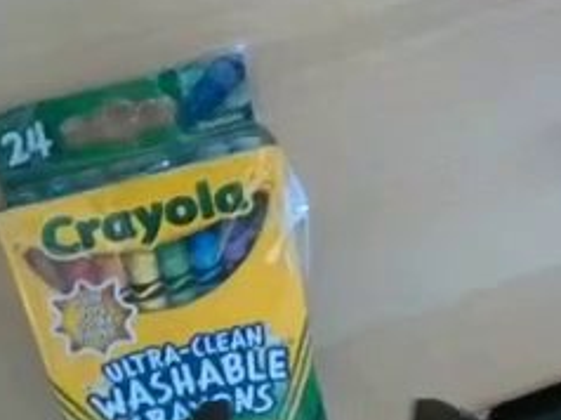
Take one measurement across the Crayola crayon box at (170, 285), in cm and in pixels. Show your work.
Physical size ≈ 7.1 cm
Endpoints: (29, 323), (297, 251)
Size in pixels = √((297 − 29)² + (323 − 251)²) = 278 px
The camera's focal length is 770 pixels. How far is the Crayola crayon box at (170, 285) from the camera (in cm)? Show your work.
Depth = focal length × physical size ÷ size in pixels = 770 × 7.1 ÷ 278 = 19.7 cm
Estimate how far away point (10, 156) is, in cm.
20.1
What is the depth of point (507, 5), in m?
0.216
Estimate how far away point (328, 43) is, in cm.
21.0
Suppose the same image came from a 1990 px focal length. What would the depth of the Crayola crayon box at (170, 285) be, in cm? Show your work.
Depth = focal length × physical size ÷ size in pixels = 1990 × 7.1 ÷ 278 = 50.8 cm
